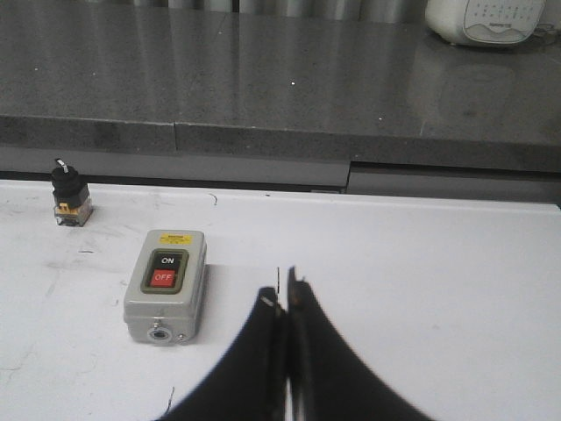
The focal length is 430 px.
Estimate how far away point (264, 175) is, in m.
0.579
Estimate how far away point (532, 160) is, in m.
0.543
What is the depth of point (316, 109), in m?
0.579
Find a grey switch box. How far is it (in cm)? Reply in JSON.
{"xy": [164, 291], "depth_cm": 35.2}
